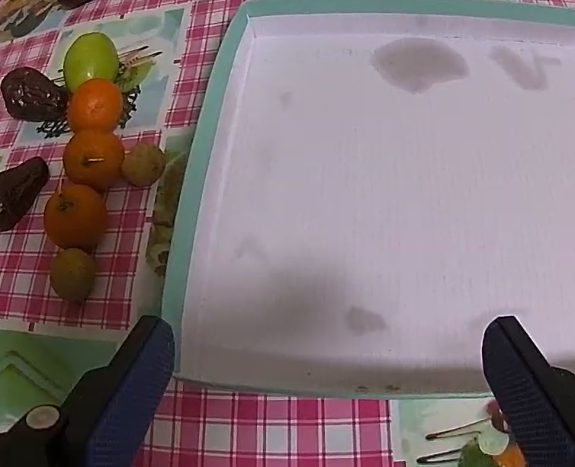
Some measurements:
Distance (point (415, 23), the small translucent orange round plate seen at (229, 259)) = can't see any small translucent orange round plate
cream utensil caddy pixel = not in view
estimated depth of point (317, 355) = 7.8 in
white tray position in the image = (450, 193)
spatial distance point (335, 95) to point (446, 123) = 2.6 in
